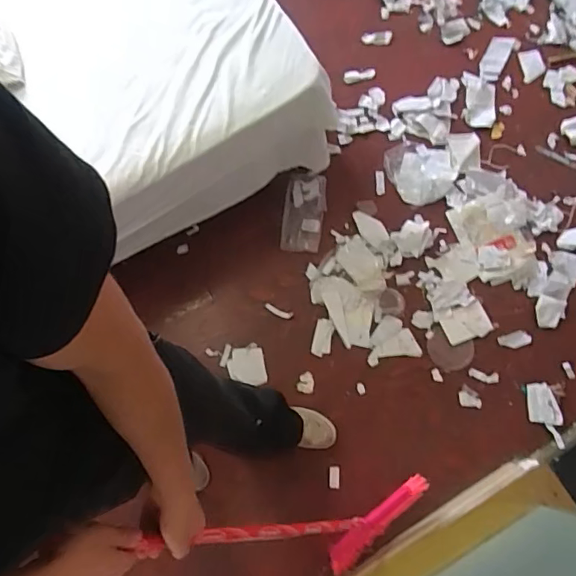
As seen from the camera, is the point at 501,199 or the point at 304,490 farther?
the point at 501,199

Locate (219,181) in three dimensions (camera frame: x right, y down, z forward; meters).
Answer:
(-0.200, -0.312, 1.474)

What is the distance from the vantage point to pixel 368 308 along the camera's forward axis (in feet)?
5.158

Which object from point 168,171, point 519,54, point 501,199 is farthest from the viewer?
point 519,54

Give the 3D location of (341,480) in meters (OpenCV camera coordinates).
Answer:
(0.154, 0.553, 1.448)

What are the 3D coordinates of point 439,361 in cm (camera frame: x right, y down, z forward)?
(46.1, 22.3, 152.7)

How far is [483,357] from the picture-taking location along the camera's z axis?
1524 mm

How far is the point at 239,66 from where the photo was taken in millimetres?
1369

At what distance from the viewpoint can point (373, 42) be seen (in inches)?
74.73

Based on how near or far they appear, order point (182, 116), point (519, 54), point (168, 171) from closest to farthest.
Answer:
point (168, 171), point (182, 116), point (519, 54)

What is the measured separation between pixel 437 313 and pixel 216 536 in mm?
1037

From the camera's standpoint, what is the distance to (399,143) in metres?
1.748

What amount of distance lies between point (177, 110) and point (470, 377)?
1.168 meters

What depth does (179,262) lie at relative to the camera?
168.7 centimetres

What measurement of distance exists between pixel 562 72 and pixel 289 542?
1846mm

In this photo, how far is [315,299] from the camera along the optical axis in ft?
5.267

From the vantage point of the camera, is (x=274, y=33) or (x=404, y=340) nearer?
(x=274, y=33)

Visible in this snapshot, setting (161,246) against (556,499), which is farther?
(161,246)

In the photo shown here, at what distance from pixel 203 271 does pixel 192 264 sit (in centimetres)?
4.4

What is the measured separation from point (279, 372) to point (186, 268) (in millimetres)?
463

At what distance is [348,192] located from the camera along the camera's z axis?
5.566 feet

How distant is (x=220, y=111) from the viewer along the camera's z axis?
1.325 metres

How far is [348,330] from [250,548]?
70.1cm
